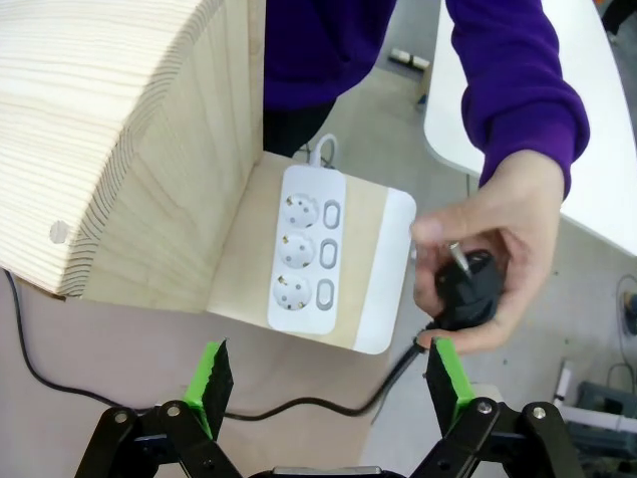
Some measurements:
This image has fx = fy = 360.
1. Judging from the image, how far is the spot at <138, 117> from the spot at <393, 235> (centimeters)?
35 centimeters
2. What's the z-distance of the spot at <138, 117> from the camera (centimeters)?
12 centimeters
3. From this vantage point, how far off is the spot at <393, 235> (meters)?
0.43 meters
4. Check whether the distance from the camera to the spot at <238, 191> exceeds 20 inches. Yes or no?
no
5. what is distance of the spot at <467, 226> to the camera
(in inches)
8 inches
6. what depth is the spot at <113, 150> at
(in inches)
4 inches
